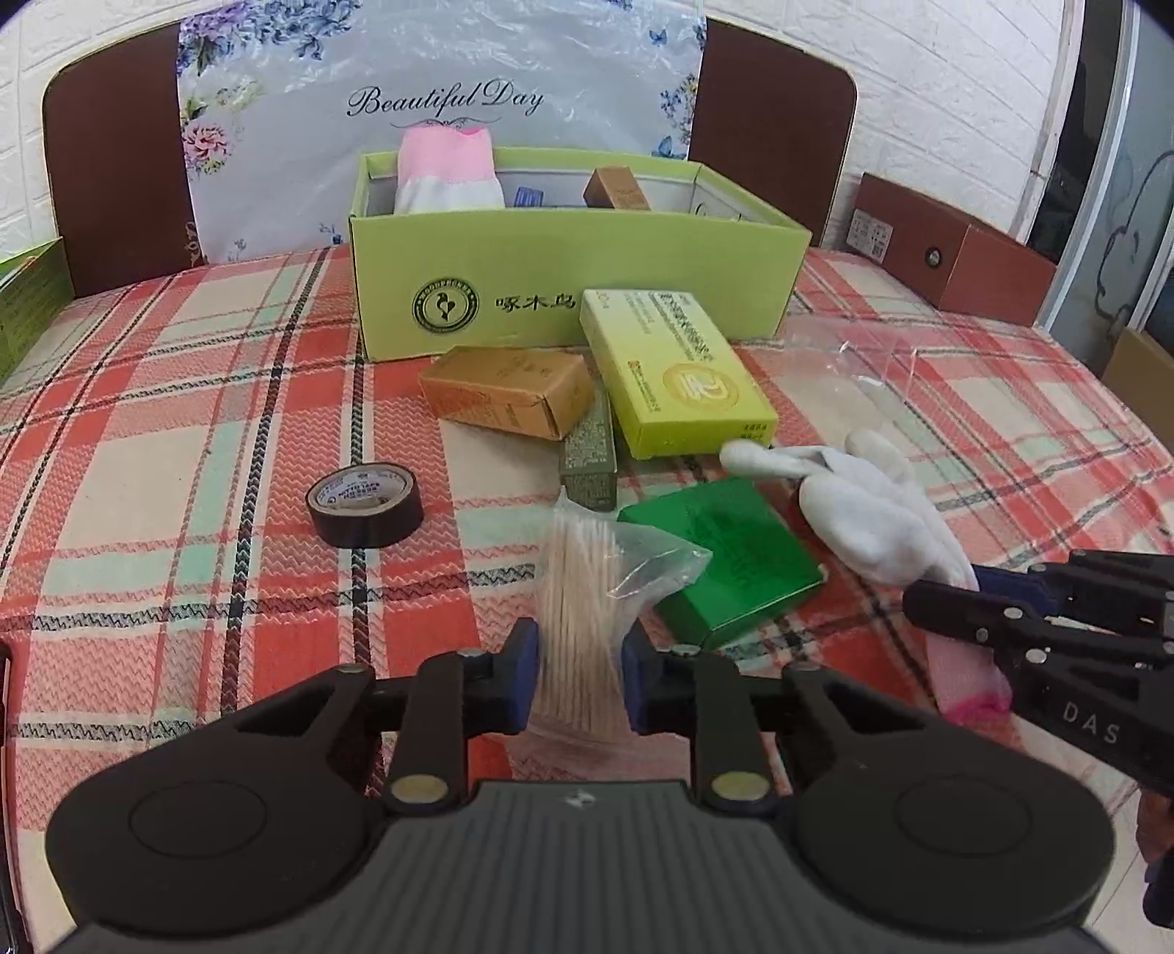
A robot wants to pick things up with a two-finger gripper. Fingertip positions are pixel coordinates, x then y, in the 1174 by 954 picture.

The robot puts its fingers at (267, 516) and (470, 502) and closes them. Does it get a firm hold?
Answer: Yes

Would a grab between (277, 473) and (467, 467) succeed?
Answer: No

